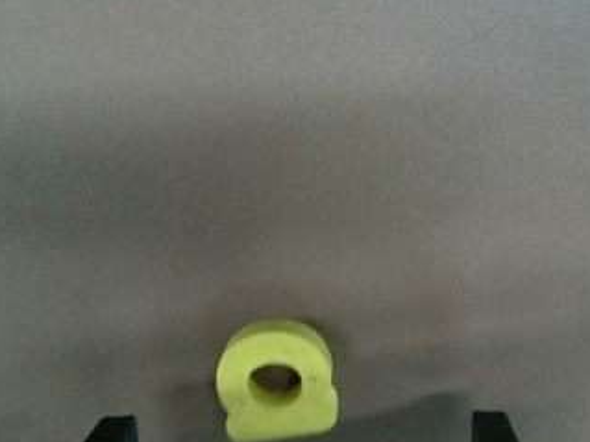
In camera coordinates, the point at (272, 344) has a depth of 152 millimetres.
The depth of the point at (84, 320) is 159 millimetres.
The depth at the point at (254, 426) is 157 millimetres.
The range from the camera to the point at (356, 158) is 148 millimetres.
The Euclidean distance from the point at (356, 158) to the point at (394, 337) measures 41 millimetres.
The picture puts the point at (537, 230) at a depth of 151 millimetres.
